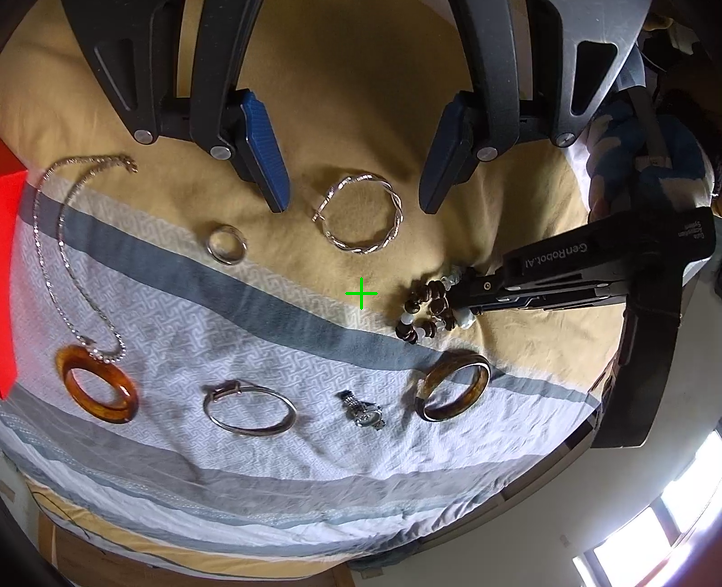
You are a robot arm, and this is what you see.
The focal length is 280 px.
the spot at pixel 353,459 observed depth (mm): 234
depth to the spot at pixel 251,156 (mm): 75
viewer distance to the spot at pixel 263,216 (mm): 116
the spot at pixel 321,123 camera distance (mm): 101
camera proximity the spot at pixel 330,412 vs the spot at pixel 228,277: spot at pixel 228,277
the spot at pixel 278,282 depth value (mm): 132
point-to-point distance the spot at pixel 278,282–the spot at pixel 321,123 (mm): 76
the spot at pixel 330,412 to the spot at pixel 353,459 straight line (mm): 94
